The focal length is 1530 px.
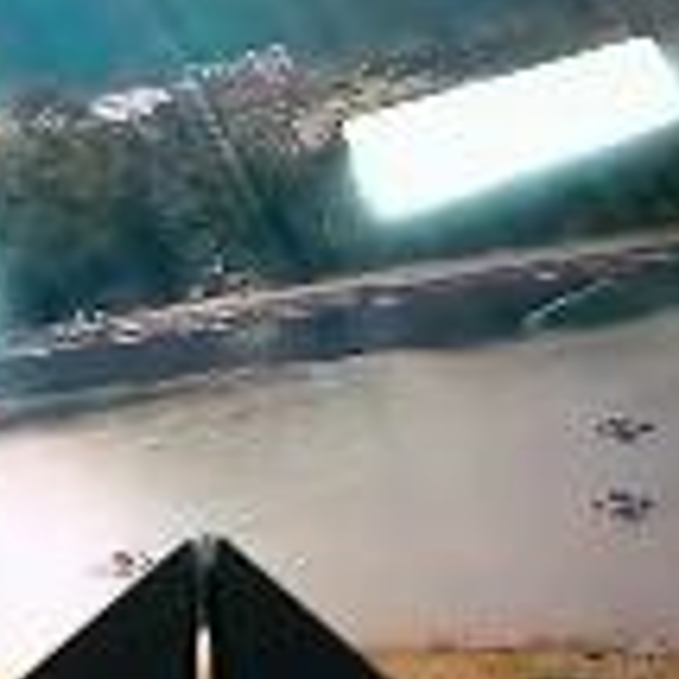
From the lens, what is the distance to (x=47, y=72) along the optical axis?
1.967 ft

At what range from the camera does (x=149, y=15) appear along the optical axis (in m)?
0.637

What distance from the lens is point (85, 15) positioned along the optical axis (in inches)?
24.40

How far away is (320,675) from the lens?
0.128m

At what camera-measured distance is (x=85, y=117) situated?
0.599 metres
